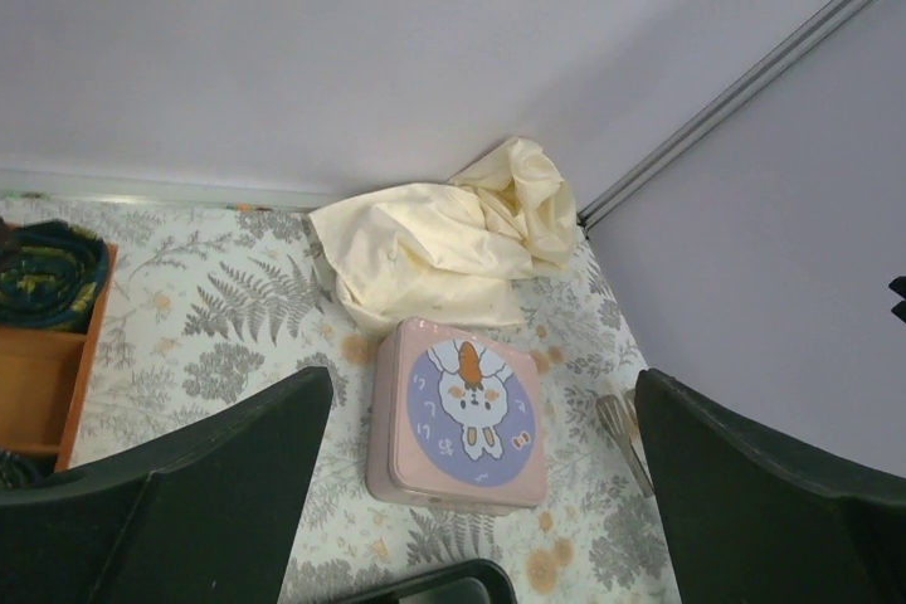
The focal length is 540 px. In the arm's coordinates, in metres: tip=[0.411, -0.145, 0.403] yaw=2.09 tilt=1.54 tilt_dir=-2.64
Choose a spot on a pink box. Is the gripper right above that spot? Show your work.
Pink box: pixel (456, 433)
Spot straight below the gripper: (191, 594)
Gap right in the image ~ 0.190 m
Gap up in the image ~ 0.159 m
Image right, in the arm's axes = (cos(yaw), sin(yaw)) = (cos(2.09), sin(2.09)) = (-0.496, 0.868)
Image up, in the arm's axes = (-sin(yaw), cos(yaw)) = (-0.868, -0.496)
Move = gap right * image right + gap up * image up = 0.190 * (-0.496, 0.868) + 0.159 * (-0.868, -0.496) = (-0.232, 0.086) m
Goal = tip + move = (0.411, -0.145) + (-0.232, 0.086) = (0.179, -0.059) m
Length of the move = sqrt((-0.232)**2 + 0.086**2) = 0.247 m
Lined up (within 0.02 m)? 0.247 >= 0.02, so no
